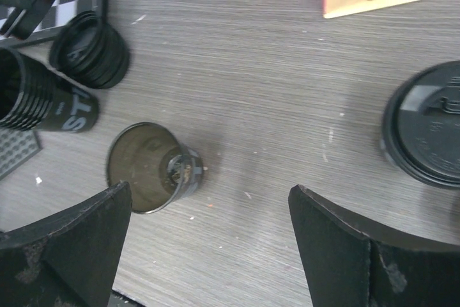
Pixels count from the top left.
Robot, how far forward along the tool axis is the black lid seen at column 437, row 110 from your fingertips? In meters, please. Ignoring sideways offset, the black lid seen at column 437, row 110 is ahead of the fingertips along the gripper's axis by 0.062 m.
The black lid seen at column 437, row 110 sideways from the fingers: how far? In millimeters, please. With respect to the gripper tips, the lateral displacement of the black lid seen at column 437, row 110 is 155 mm to the right.
